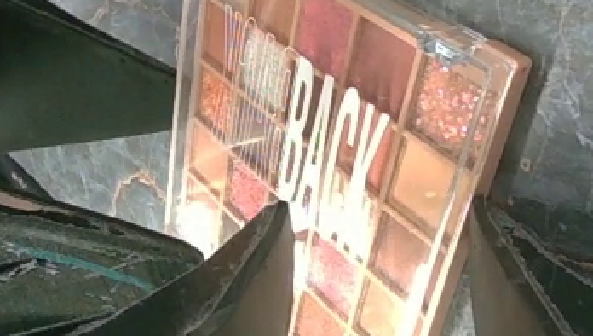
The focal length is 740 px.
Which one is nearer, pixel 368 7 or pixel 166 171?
pixel 368 7

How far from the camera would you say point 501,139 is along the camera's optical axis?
14.0 cm

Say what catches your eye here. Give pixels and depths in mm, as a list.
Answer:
- palette (345, 169): 174 mm

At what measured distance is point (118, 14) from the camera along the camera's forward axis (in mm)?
261

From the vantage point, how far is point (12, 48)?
0.670 ft

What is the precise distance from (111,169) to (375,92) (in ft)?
0.535

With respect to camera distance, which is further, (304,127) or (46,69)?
(46,69)

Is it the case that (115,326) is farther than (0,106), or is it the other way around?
(0,106)

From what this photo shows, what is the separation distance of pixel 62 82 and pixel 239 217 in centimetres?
6.1

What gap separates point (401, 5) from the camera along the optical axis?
153 millimetres

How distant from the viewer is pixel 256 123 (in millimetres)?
198

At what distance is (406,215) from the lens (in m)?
0.162

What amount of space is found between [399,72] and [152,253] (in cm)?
6.5

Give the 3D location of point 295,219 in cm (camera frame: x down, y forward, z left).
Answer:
(1.3, 19.4, 0.0)

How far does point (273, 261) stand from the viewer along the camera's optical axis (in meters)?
0.119

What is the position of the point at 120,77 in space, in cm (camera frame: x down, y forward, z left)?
(-2.6, 21.3, 4.8)

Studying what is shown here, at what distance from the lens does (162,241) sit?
167mm

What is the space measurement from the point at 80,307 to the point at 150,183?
0.352 feet
